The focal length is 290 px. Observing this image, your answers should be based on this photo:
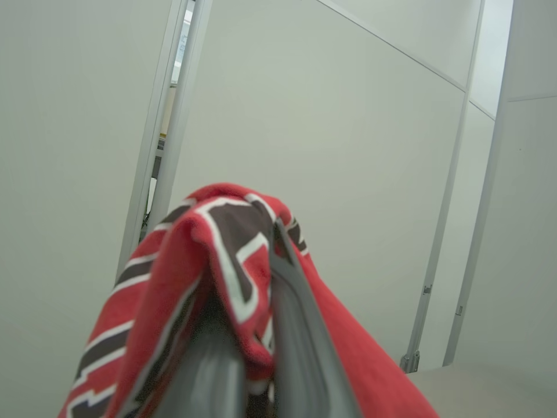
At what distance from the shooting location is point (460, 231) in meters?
1.138

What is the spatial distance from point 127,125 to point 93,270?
0.304m

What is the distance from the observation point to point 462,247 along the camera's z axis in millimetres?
1120

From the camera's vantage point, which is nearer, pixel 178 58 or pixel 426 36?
pixel 178 58

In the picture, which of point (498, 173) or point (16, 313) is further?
point (498, 173)

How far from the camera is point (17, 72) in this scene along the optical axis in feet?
1.458

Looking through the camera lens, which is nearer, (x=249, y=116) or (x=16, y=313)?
(x=16, y=313)

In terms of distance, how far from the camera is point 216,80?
0.635 metres

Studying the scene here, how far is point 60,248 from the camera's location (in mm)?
512

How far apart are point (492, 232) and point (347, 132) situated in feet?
1.893

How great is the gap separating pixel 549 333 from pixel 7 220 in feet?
4.364

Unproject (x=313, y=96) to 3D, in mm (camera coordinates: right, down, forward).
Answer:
(94, -308, 781)

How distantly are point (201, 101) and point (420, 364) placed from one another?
4.293 feet

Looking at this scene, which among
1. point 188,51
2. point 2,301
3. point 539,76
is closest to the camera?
point 2,301

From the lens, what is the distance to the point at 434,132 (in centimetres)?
110.1

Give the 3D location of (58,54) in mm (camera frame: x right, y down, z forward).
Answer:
(-398, -281, 475)

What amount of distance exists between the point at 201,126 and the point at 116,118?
6.81 inches

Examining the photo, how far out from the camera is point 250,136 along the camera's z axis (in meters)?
0.699

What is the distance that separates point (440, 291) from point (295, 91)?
3.249ft

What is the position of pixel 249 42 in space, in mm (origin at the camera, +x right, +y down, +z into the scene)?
(-71, -396, 664)

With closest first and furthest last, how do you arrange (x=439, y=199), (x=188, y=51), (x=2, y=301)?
(x=2, y=301)
(x=188, y=51)
(x=439, y=199)

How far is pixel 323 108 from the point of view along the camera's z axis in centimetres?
80.6

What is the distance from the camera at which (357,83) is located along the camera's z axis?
2.828 ft
